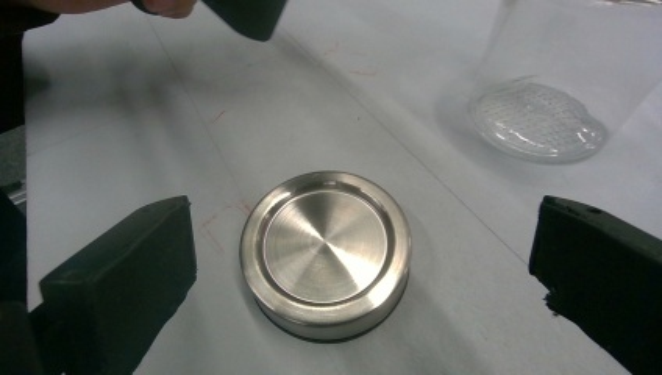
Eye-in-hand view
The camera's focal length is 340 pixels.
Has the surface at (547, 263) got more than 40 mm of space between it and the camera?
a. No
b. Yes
b
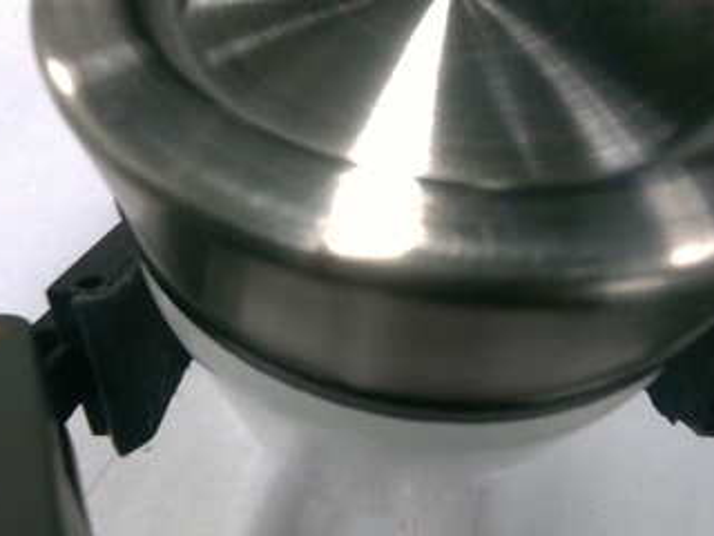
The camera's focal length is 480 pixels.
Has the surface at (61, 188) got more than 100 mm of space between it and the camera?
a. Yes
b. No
a
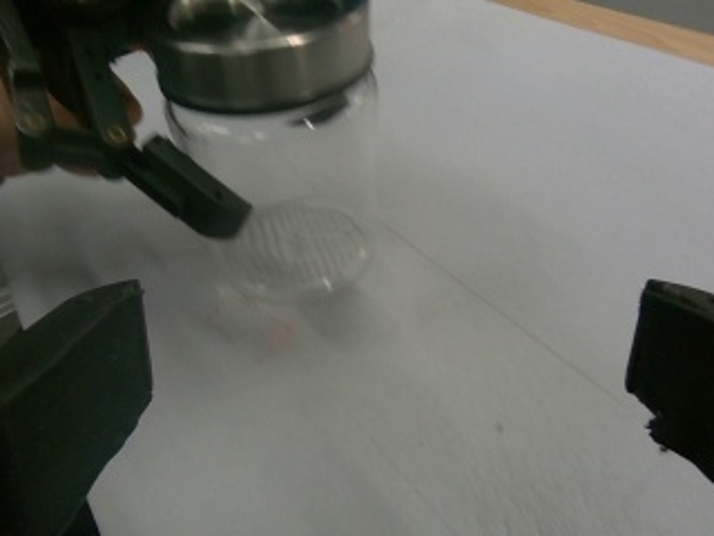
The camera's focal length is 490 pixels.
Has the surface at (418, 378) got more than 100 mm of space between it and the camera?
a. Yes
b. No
a
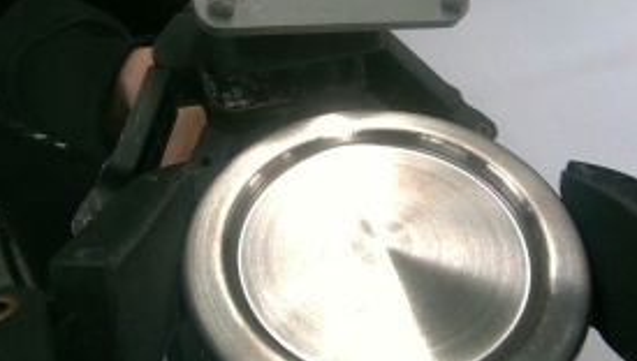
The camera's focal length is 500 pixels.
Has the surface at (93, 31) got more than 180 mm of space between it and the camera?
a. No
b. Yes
b
